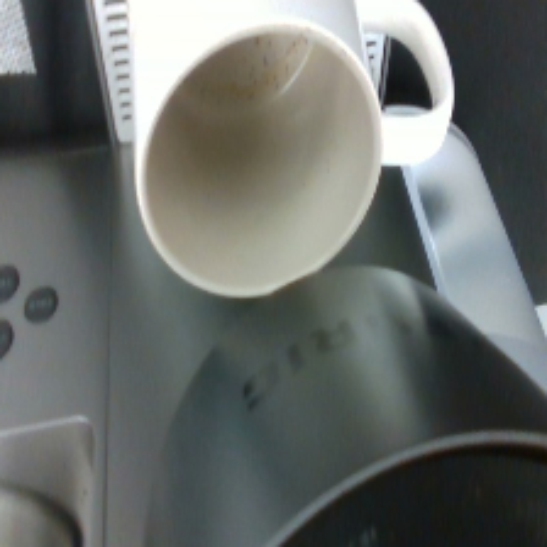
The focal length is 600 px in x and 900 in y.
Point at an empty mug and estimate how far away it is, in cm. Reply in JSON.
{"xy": [262, 147], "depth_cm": 29.6}
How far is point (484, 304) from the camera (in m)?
0.307
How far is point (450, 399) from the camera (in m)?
0.102
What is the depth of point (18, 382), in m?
0.256
